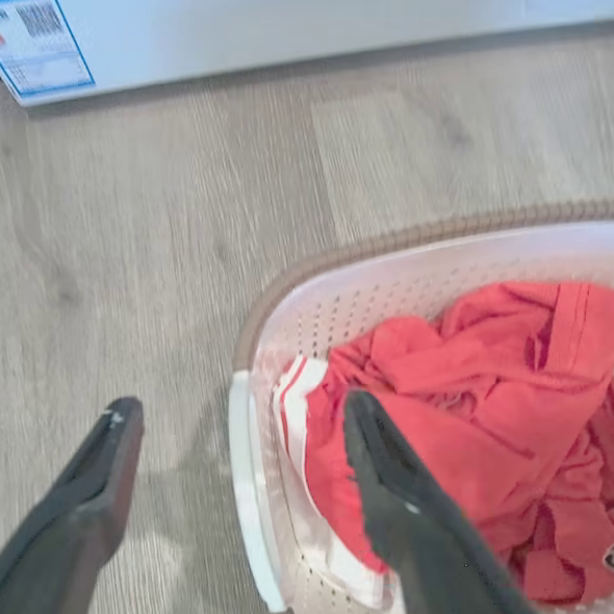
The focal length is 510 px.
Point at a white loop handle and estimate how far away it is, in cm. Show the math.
Location: (249, 480)
Opposite edges: (232, 378), (270, 611)
Size in pixels = √((270 - 232)² + (611 - 378)²) = 236 px
Actual size ≈ 10.8 cm
Distance = focal length × actual size / size in pixels = 510 × 10.8 / 236 = 23.3 cm
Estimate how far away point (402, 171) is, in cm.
45.0
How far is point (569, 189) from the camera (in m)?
0.440
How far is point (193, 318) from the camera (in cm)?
42.5
